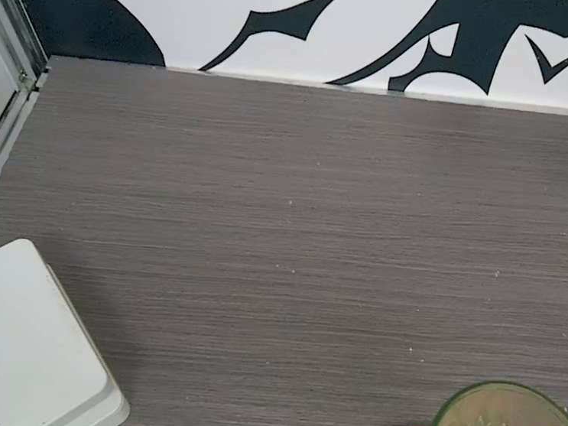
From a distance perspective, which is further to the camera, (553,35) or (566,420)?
(553,35)

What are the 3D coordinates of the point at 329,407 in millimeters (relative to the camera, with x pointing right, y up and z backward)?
(36, -140, -380)

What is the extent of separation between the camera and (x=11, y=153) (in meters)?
0.54

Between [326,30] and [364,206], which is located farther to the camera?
[326,30]

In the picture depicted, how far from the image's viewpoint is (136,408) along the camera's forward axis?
0.39 m

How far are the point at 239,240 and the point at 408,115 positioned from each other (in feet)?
0.78

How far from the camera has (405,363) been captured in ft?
1.31

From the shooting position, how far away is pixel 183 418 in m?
0.38

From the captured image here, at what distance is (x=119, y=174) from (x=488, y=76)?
0.42 m

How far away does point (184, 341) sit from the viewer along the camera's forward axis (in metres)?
0.42

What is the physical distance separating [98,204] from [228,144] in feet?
0.45

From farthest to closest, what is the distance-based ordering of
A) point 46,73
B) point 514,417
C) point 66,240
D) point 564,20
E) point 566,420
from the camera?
point 46,73, point 564,20, point 66,240, point 514,417, point 566,420

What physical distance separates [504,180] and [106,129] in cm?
40.8

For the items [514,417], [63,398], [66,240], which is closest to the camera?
[514,417]

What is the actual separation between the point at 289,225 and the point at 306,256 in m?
0.04

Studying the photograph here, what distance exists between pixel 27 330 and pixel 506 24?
524 mm

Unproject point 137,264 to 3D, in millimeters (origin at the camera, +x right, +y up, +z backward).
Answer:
(-124, -44, -462)

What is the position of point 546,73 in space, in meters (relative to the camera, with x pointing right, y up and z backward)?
(0.305, 0.148, -0.583)

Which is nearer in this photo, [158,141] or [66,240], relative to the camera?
[66,240]

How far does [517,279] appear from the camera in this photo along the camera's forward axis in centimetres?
44.4

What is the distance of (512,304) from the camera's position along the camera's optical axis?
1.407ft

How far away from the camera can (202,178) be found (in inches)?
20.46

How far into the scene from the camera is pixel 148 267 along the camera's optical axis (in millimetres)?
460
